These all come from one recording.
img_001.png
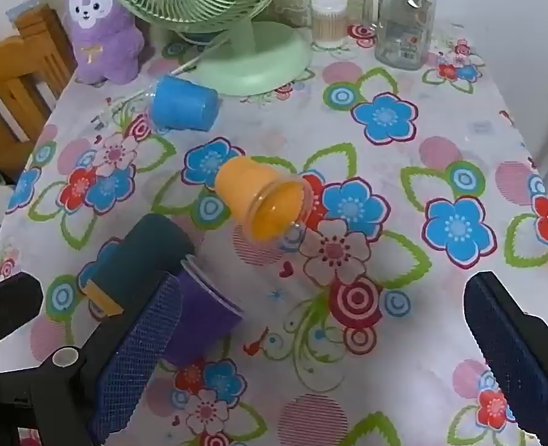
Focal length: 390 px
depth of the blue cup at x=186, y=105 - 45.3 cm.
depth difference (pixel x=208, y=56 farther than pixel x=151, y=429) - 23.4 cm.
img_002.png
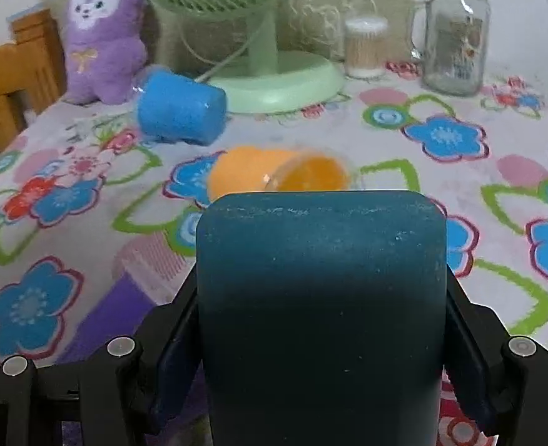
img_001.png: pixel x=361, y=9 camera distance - 56.1 cm.
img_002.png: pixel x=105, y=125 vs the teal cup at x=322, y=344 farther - Pixel x=105, y=125.
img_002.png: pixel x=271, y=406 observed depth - 8.9 cm.
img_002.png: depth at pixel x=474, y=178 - 28.2 cm.
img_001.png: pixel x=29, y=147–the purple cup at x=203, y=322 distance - 81.0 cm.
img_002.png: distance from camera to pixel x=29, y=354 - 19.6 cm.
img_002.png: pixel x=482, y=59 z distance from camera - 36.6 cm.
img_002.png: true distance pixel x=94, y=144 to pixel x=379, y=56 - 36.5 cm.
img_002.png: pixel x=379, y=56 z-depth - 44.6 cm.
